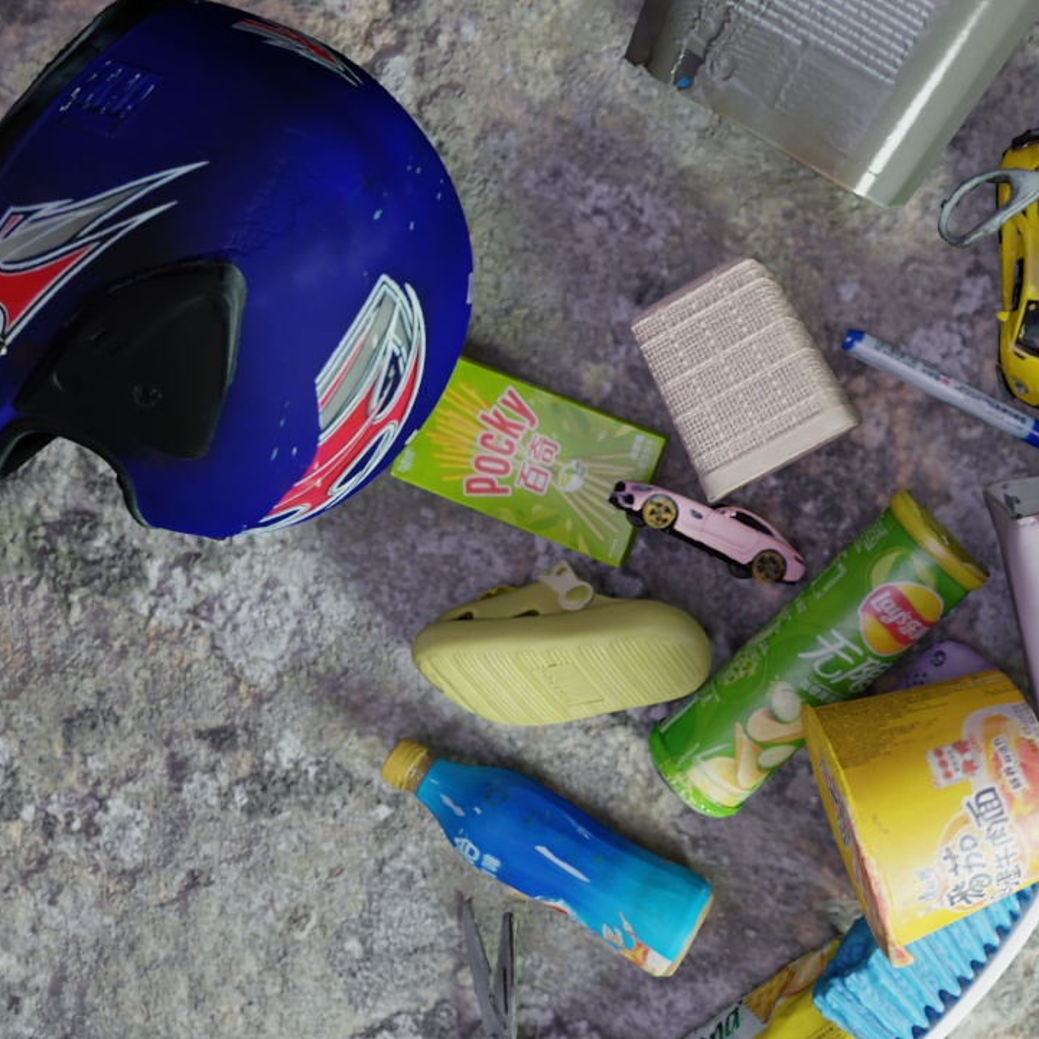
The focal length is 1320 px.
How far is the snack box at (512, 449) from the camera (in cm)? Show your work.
Edge pixels: (410, 440), (637, 530)
Real size across the view ~ 14.9 cm
Apparent size = sqrt((637 - 410)**2 + (530 - 440)**2) = 244 px
Distance = focal length * real size / apparent size = 1320 * 14.9 / 244 = 80.6 cm
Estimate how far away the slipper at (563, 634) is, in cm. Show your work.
Edge pixels: (418, 670), (692, 617)
Real size across the view ~ 16.7 cm
Apparent size = sqrt((692 - 418)**2 + (670 - 617)**2) = 279 px
Distance = focal length * real size / apparent size = 1320 * 16.7 / 279 = 79.0 cm
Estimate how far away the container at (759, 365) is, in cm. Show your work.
Edge pixels: (689, 283), (787, 464)
Real size across the view ~ 11.6 cm
Apparent size = sqrt((787 - 689)**2 + (464 - 283)**2) = 206 px
Distance = focal length * real size / apparent size = 1320 * 11.6 / 206 = 74.3 cm
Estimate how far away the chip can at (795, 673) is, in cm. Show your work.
Edge pixels: (676, 793), (948, 530)
Real size across the view ~ 22.0 cm
Apparent size = sqrt((948 - 676)**2 + (793 - 530)**2) = 378 px
Distance = focal length * real size / apparent size = 1320 * 22.0 / 378 = 76.8 cm
